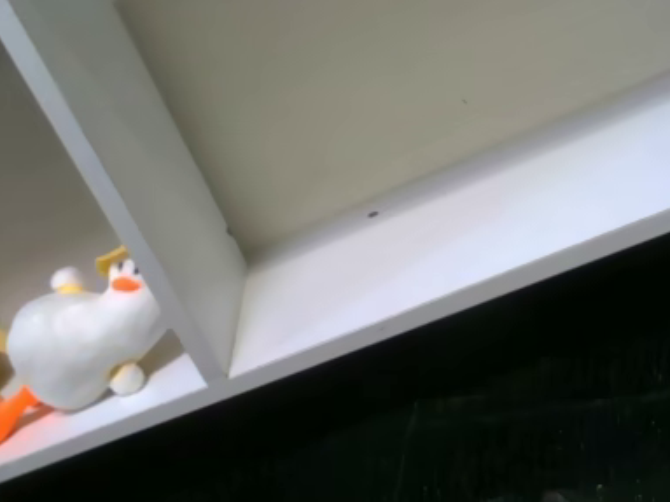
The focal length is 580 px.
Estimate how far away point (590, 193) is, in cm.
32.5
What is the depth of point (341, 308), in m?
0.337
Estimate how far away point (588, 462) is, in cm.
28.4
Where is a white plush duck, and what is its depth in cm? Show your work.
Pixel: (86, 333)
Endpoints: (37, 299), (79, 409)
Size in the image = sqrt((79 - 37)^2 + (409 - 299)^2) = 118 px
Real size: about 7.4 cm
Depth = focal length * real size / size in the image = 580 * 7.4 / 118 = 36.4 cm
